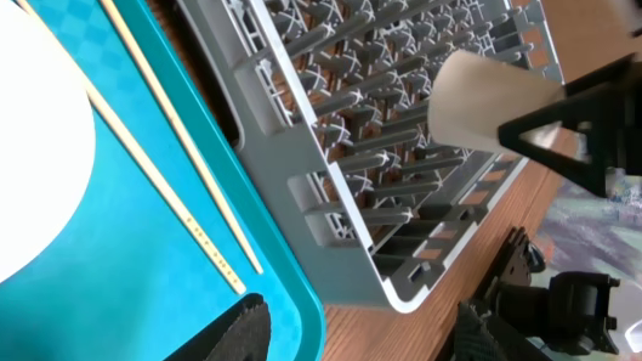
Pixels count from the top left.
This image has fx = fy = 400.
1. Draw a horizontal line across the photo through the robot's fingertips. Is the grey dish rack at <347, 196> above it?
Yes.
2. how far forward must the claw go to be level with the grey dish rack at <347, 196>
16.8 cm.
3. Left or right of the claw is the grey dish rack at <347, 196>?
Left.
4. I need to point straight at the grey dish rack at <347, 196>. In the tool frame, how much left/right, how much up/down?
1.1 cm left, then 6.2 cm down.
